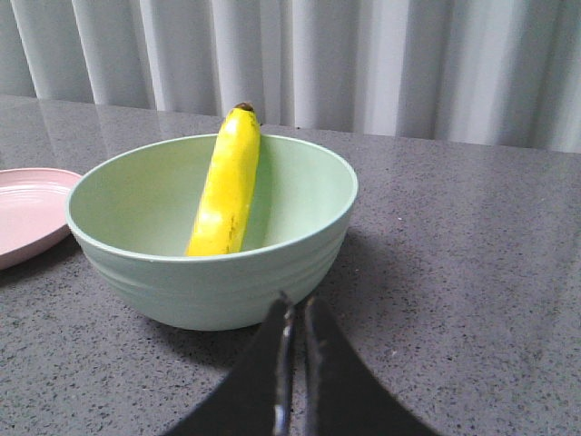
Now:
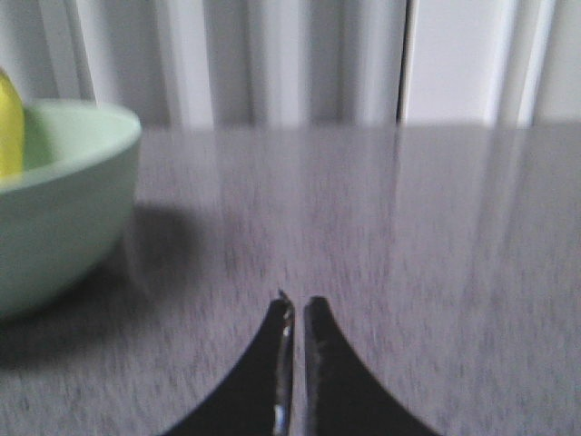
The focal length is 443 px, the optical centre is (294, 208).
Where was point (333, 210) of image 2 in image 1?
[515, 264]
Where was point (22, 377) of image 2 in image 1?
hidden
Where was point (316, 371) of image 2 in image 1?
on the gripper
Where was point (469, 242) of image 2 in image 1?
out of view
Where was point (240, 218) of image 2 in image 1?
[418, 254]
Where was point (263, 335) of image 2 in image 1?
on the gripper
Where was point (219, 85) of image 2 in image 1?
[407, 98]
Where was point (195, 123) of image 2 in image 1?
[377, 130]
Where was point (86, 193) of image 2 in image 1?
[316, 243]
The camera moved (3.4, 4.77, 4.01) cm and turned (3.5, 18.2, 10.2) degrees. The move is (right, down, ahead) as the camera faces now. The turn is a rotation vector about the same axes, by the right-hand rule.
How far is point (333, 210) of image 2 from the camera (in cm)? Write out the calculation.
In image 1: (515, 264)
Lens distortion: small
Without the rotation = (515, 264) rotated by (-3.5, -18.2, -10.2) degrees = (368, 260)
Shift in y = 260 - 210 = 50 px
Pixels from centre = 260 - 208 = 52 px
Depth = (focal length · move down - pixels from centre · move ahead) / shift = (443 · 4.77 - 52 · 4.01) / 50 = (2113.11 - 208.52) / 50 = 1904.59 / 50 = 38.1 cm
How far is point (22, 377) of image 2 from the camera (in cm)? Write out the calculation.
In image 1: hidden, so can't triangulate
Estimated depth ≈ 20.8 cm
